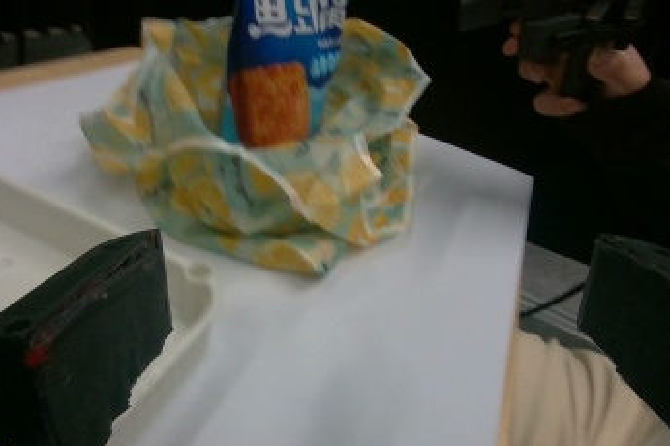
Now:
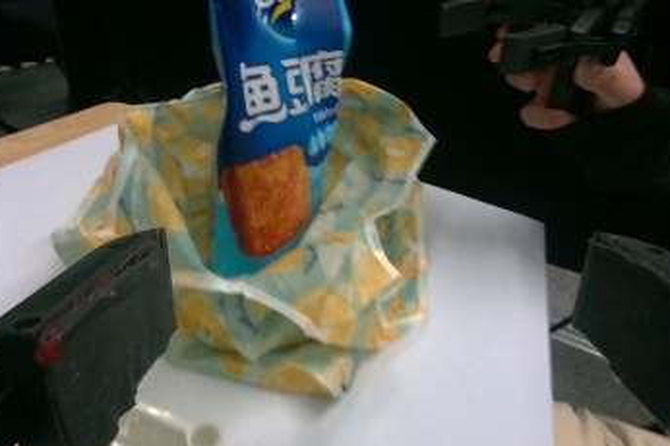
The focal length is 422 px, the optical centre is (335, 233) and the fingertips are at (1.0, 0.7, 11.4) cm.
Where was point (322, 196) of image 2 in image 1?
[322, 121]
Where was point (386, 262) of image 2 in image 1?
[370, 164]
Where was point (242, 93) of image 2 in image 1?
[252, 2]
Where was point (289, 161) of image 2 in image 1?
[292, 76]
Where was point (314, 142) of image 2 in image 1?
[316, 64]
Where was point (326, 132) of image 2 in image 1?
[328, 59]
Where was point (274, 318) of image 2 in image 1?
[268, 201]
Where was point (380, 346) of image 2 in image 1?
[362, 244]
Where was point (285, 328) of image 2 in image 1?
[277, 213]
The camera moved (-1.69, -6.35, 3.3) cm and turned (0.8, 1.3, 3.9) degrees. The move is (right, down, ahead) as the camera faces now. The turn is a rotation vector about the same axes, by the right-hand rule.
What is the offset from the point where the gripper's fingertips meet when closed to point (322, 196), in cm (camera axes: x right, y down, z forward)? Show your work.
Same point in image 1: (322, 121)
Lens distortion: small
Without the rotation = (322, 121) rotated by (-0.8, -1.3, -3.9) degrees = (305, 129)
Disparity in y = 129 - 196 = -67 px
Pixels from centre = 129 - 233 = -104 px
Depth = (focal length × move down - pixels from centre × move ahead) / disparity = (422 × (-6.35) - (-104) × 3.3) / (-67) = (-2679.7 - (-343.2)) / (-67) = -2336.5 / (-67) = 34.9 cm
Right of the camera = (x - centre x) × depth / focal length = (322 - 335) × 34.9 / 422 = -1.1 cm
Down from the camera = (y - centre y) × depth / focal length = (196 - 233) × 34.9 / 422 = -3.1 cm
Offset = (right, down, depth) - fingertips = (-1.1, -3.1, 34.9) - (1.0, 0.7, 11.4) = (-2.1, -3.8, 23.5) cm
Between the fingers? no
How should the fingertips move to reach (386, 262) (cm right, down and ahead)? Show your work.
Same point in image 1: (370, 164)
Lens distortion: small
Without the rotation = (370, 164) rotated by (-0.8, -1.3, -3.9) degrees = (356, 168)
Disparity in y = 168 - 262 = -94 px
Pixels from centre = 168 - 233 = -65 px
Depth = (focal length × move down - pixels from centre × move ahead) / disparity = (422 × (-6.35) - (-65) × 3.3) / (-94) = (-2679.7 - (-214.5)) / (-94) = -2465.2 / (-94) = 26.2 cm
Right of the camera = (x - centre x) × depth / focal length = (386 - 335) × 26.2 / 422 = 3.2 cm
Down from the camera = (y - centre y) × depth / focal length = (262 - 233) × 26.2 / 422 = 1.8 cm
Offset = (right, down, depth) - fingertips = (3.2, 1.8, 26.2) - (1.0, 0.7, 11.4) = (2.2, 1.1, 14.8) cm
Between the fingers? no
